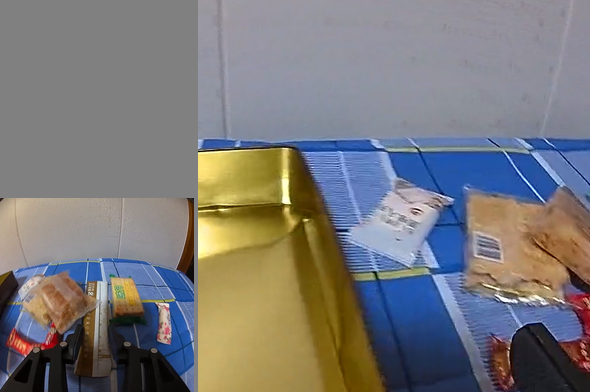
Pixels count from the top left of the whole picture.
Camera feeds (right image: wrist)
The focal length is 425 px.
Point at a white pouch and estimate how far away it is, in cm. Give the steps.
Location: (399, 222)
Edges: (378, 205), (428, 236)
Span in the image = √((428 − 378)² + (236 − 205)²) = 59 px
True span ≈ 4.3 cm
Distance from the camera = focal length × true span ÷ span in the image = 425 × 4.3 ÷ 59 = 31.0 cm
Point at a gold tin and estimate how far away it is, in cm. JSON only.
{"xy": [225, 174], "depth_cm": 30.3}
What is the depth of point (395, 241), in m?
0.286
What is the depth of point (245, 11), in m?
0.368
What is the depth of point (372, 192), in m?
0.347
